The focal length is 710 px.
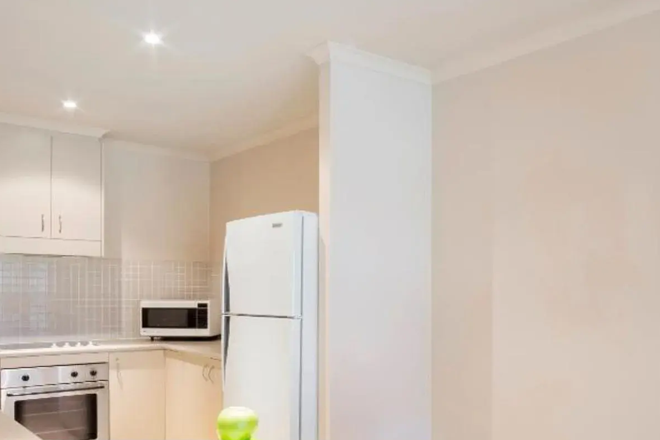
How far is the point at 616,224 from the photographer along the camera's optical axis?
2.53m

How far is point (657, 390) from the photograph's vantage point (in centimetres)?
232

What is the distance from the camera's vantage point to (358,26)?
3.03 metres

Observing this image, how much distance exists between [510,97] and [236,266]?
1.57m

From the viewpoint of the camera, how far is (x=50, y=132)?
196 inches

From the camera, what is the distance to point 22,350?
4.47m

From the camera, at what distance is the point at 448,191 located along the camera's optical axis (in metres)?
3.36

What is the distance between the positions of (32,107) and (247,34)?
1959 millimetres

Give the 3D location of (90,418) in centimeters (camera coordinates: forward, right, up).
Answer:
(463, -144, -125)

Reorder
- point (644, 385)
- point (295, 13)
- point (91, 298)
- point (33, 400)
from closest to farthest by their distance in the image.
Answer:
point (644, 385) < point (295, 13) < point (33, 400) < point (91, 298)

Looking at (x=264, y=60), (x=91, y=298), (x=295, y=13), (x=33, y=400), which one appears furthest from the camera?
(x=91, y=298)

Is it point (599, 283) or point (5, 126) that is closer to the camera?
point (599, 283)

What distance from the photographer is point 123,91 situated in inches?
165

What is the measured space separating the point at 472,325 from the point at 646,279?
0.93 m

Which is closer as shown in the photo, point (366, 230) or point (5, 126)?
point (366, 230)

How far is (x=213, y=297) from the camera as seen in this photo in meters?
5.57

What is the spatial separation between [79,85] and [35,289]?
5.45ft

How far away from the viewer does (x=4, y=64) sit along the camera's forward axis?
384 cm

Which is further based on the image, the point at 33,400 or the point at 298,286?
the point at 33,400

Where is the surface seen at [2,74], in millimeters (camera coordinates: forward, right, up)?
(4010, -1561, 682)

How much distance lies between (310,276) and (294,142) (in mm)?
1709

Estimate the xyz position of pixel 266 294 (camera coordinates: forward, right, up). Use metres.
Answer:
(3.35, -0.27, -0.36)

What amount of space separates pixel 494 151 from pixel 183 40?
1419 mm
